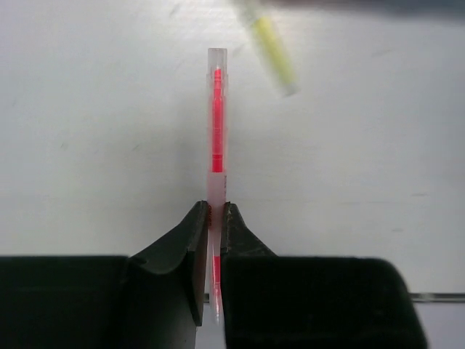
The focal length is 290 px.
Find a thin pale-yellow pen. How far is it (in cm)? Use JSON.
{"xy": [272, 51], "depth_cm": 19.4}
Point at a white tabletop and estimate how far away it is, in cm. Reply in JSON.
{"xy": [87, 145], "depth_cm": 21.0}
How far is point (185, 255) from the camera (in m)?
0.080
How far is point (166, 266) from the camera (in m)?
0.069
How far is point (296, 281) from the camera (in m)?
0.032
